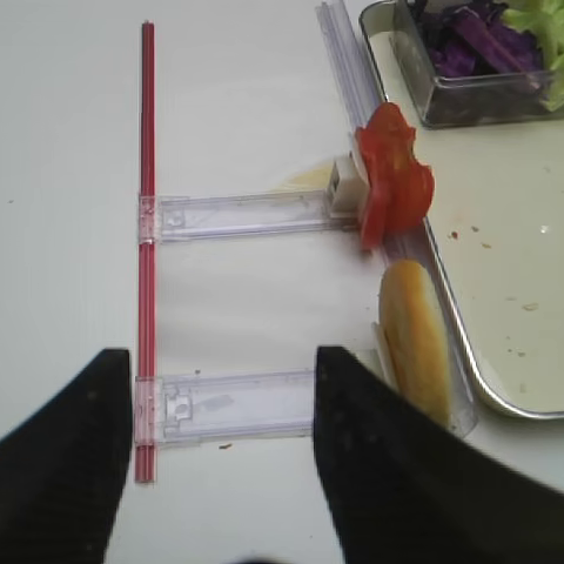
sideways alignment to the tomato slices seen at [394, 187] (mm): 111 right
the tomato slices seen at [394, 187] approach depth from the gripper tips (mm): 248
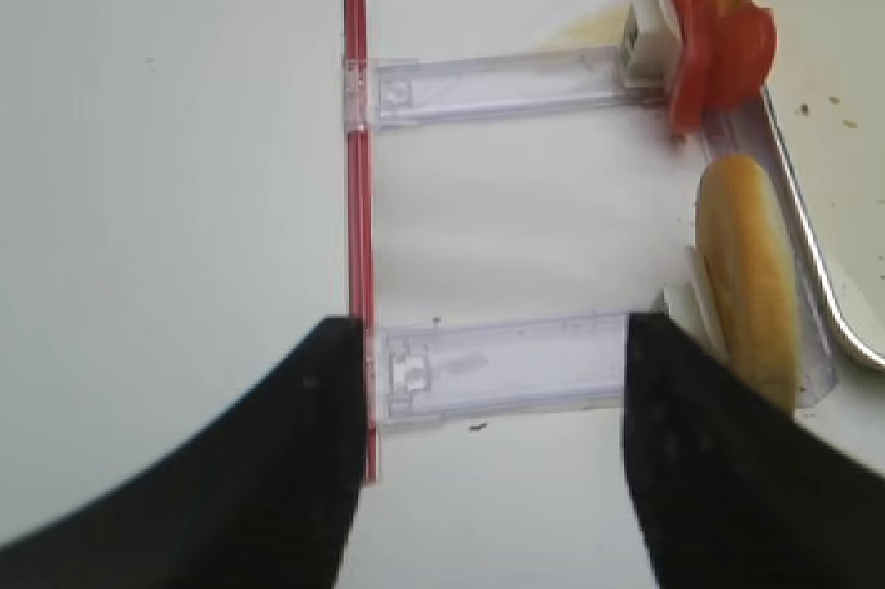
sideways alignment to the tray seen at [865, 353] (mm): 139 right
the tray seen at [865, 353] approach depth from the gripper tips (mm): 155
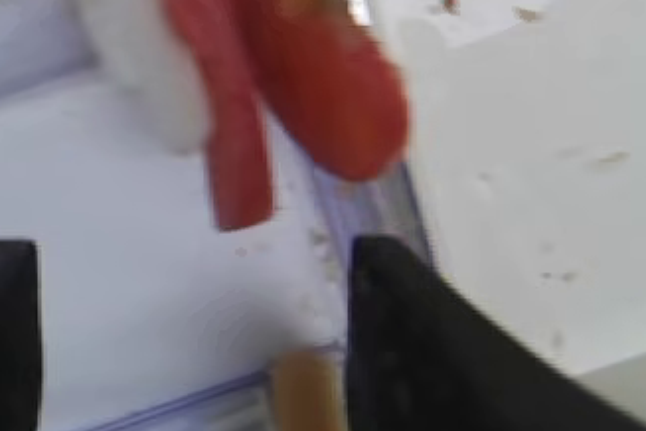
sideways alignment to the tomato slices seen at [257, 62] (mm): 13 right
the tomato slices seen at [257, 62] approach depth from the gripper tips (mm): 70
